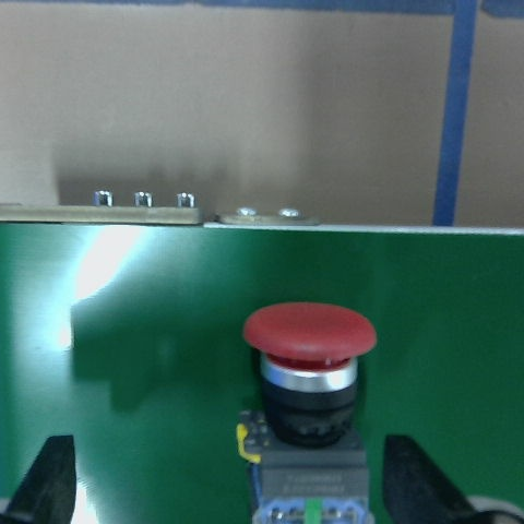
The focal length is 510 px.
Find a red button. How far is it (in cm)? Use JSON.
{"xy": [305, 332], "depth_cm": 16.6}
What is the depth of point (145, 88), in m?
0.233
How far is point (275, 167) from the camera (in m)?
0.237
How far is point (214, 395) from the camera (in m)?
0.183
